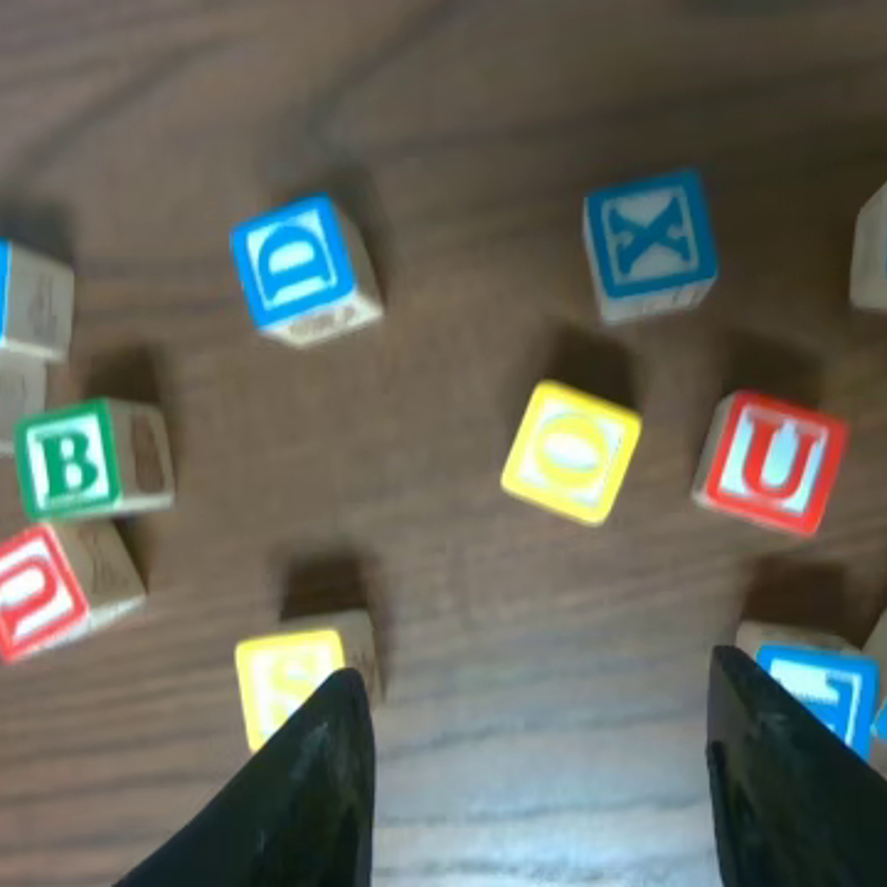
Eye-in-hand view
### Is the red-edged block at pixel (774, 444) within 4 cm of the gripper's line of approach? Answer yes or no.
No.

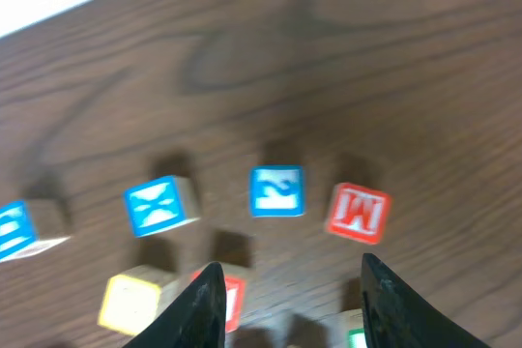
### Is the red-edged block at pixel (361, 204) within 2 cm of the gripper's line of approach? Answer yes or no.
No.

